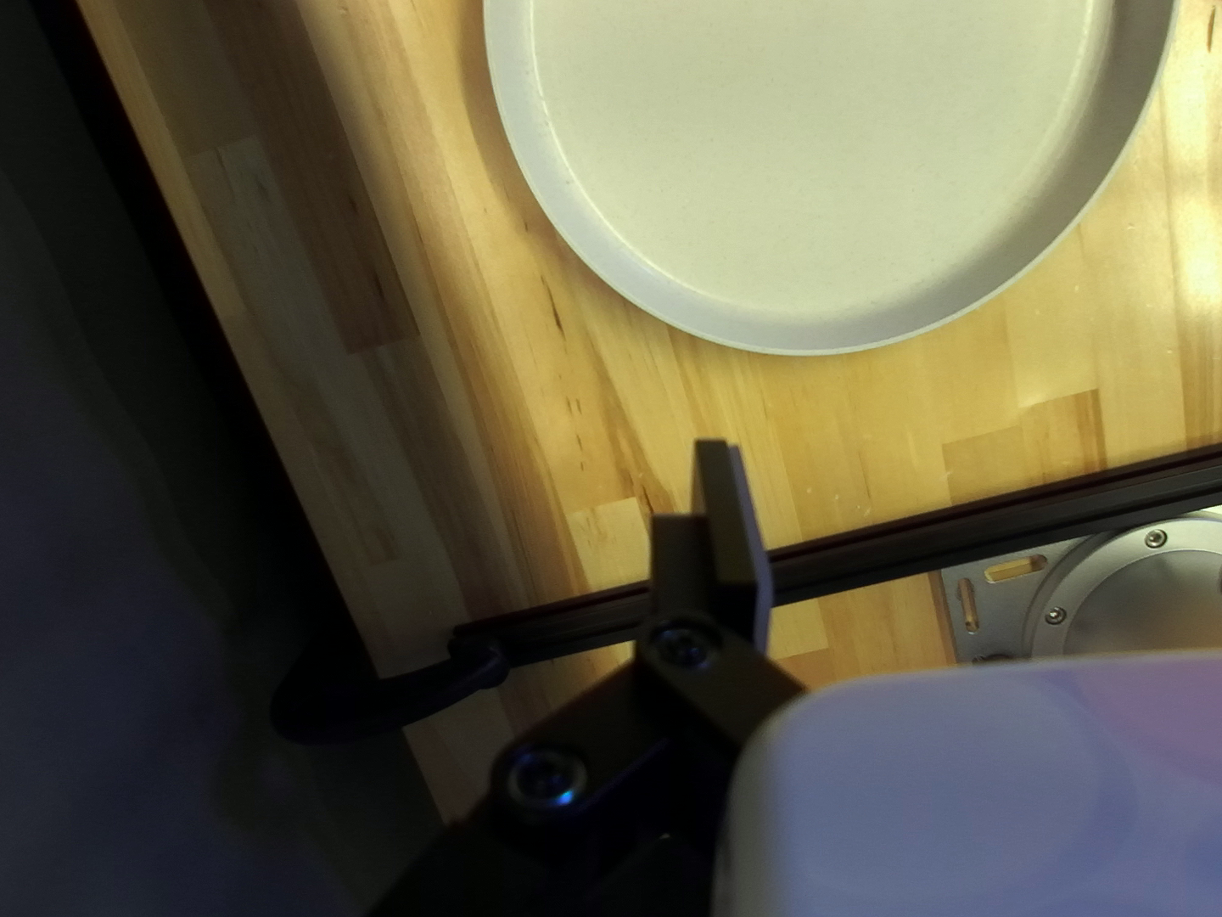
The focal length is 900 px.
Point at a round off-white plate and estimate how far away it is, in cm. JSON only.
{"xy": [812, 164], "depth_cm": 36.1}
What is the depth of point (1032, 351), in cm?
38.9
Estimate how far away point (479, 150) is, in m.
0.366
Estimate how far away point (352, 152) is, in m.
0.368
